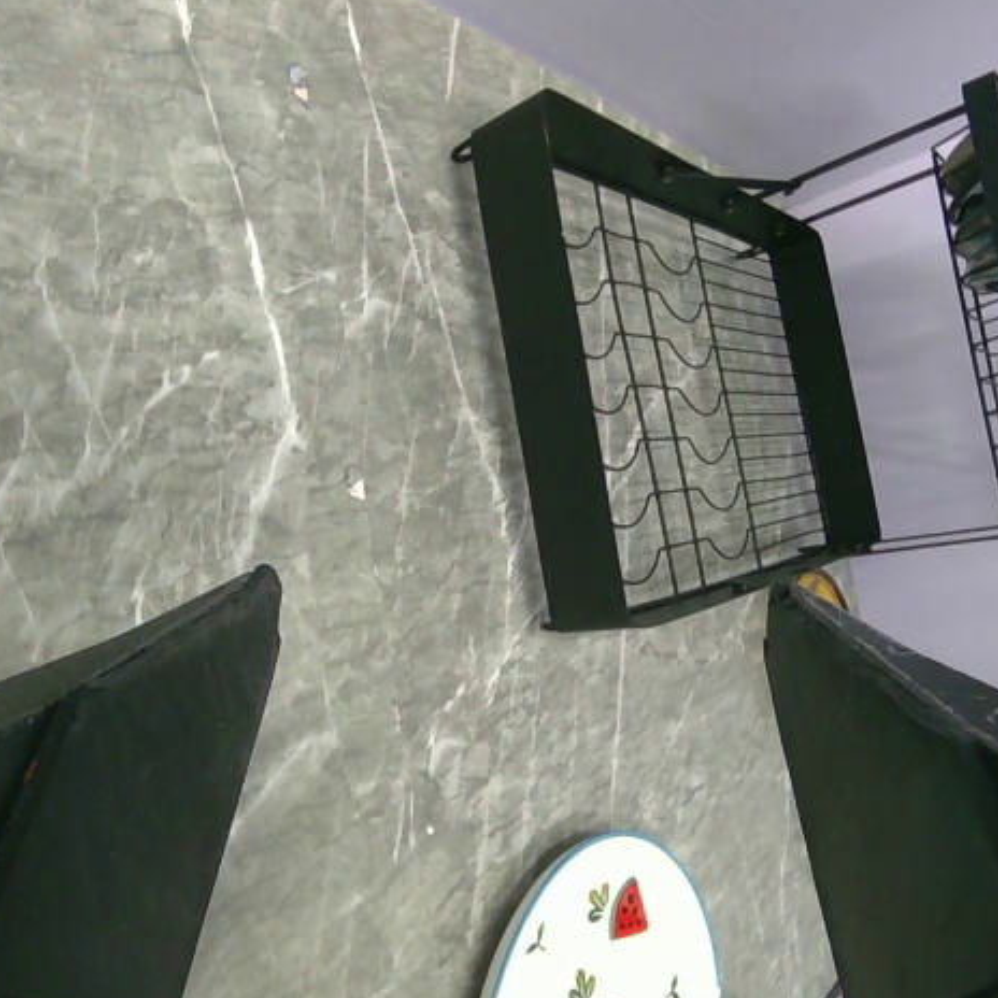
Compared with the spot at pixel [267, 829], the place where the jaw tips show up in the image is higher.
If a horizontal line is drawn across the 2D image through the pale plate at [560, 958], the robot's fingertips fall above it.
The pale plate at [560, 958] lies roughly 34.9 cm from the fingertips.
